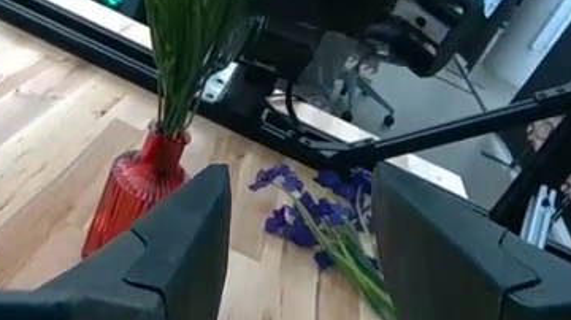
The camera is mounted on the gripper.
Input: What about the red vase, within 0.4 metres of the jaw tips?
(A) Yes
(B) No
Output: A
